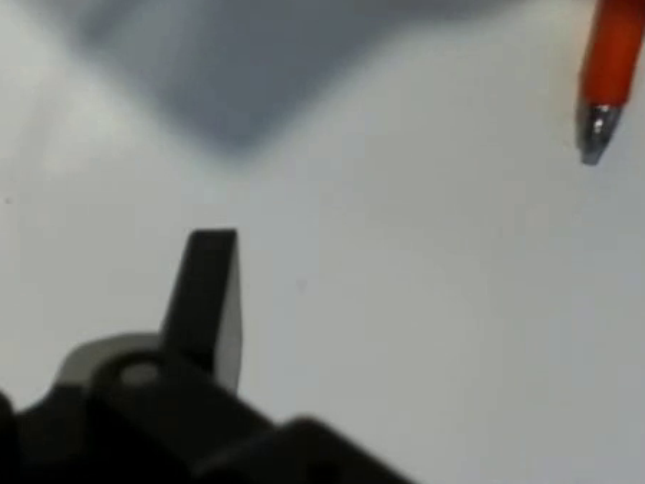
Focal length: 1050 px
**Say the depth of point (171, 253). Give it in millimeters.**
That's 257 millimeters.

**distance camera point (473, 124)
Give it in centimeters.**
It's roughly 25.0 centimeters from the lens.

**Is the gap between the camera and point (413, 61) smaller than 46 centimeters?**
Yep

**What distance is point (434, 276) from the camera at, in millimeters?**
Close to 268 millimeters.

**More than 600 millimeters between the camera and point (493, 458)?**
Nope

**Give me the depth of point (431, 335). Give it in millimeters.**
I'd say 275 millimeters.

